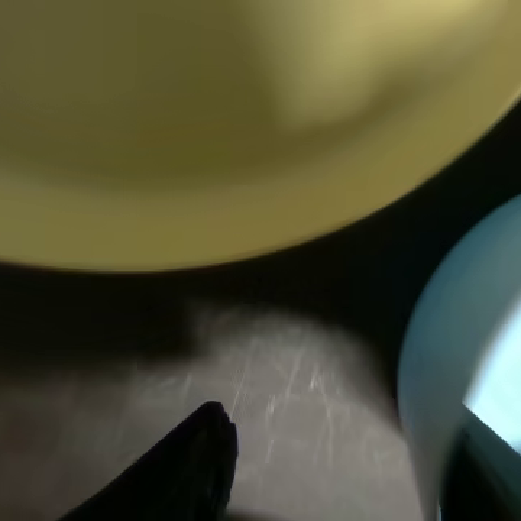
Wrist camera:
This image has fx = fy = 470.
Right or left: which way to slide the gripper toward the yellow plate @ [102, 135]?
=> left
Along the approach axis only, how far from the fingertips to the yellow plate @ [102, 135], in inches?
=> 1
